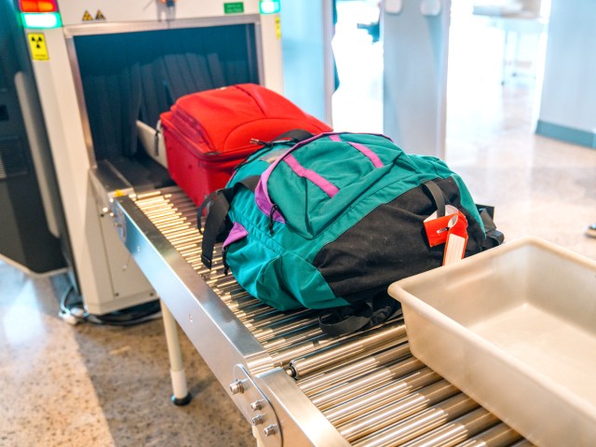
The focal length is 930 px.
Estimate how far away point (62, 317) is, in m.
2.789
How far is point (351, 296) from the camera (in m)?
1.602
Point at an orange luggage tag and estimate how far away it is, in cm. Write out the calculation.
Pixel: (448, 233)
Edges: (445, 207), (455, 260)
Size in pixels = √((455 - 445)² + (260 - 207)²) = 54 px
True size ≈ 9.6 cm
Depth = focal length · true size / size in pixels = 930 · 9.6 / 54 = 165.3 cm
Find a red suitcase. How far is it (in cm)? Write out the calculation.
Pixel: (224, 132)
Edges: (169, 158), (291, 102)
Size in pixels = √((291 - 169)² + (158 - 102)²) = 134 px
True size ≈ 31.5 cm
Depth = focal length · true size / size in pixels = 930 · 31.5 / 134 = 218.6 cm
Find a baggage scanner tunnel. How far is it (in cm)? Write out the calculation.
Pixel: (153, 87)
Edges: (88, 135), (251, 23)
Size in pixels = √((251 - 88)² + (135 - 23)²) = 198 px
True size ≈ 57.0 cm
Depth = focal length · true size / size in pixels = 930 · 57.0 / 198 = 267.7 cm
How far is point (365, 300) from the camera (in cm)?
162.2
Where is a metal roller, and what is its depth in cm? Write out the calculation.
Pixel: (312, 345)
Edges: (272, 357), (378, 328)
Size in pixels = √((378 - 272)² + (357 - 328)²) = 110 px
True size ≈ 18.8 cm
Depth = focal length · true size / size in pixels = 930 · 18.8 / 110 = 158.9 cm
